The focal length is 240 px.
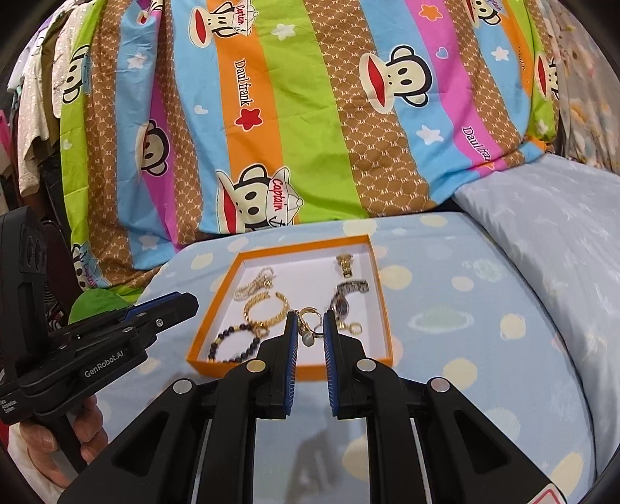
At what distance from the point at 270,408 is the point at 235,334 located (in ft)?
0.757

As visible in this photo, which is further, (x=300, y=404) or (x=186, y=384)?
(x=300, y=404)

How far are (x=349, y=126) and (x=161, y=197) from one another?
0.567 meters

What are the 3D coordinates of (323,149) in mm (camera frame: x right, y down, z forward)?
(27, -244, 490)

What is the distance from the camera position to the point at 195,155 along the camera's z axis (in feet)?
1.796

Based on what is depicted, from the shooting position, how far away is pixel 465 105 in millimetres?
433

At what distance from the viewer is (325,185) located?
0.501 meters

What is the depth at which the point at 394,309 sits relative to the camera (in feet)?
0.839

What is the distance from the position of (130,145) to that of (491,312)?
827 mm

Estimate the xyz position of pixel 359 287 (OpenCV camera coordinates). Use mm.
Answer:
(59, 32, 289)

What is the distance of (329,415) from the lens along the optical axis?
0.175m

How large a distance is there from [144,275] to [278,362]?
0.679 metres

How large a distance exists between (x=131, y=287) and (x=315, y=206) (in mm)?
562

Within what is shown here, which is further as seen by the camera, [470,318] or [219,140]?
[219,140]

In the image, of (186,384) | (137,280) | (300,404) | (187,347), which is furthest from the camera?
(137,280)

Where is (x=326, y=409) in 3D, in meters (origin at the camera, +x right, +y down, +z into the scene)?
(0.013, 0.129, 0.180)

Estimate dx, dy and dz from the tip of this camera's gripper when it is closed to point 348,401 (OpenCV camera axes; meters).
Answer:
(0.010, 0.008, -0.064)

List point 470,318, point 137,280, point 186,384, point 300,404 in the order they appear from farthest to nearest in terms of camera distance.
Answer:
point 137,280, point 470,318, point 300,404, point 186,384

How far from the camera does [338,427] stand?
0.537 feet

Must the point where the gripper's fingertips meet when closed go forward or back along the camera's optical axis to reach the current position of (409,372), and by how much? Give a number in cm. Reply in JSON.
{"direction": "forward", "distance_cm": 6.1}

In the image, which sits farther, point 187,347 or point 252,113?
point 252,113

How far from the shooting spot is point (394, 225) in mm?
401

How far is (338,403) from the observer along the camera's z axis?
6.6 cm

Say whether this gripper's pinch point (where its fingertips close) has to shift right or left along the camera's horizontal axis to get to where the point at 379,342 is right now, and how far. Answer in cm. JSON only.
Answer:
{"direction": "right", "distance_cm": 6.7}

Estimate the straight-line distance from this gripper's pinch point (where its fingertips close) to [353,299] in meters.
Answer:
0.162

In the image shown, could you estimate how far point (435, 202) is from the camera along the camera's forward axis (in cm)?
41.3

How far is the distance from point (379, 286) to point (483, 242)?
8.22 inches
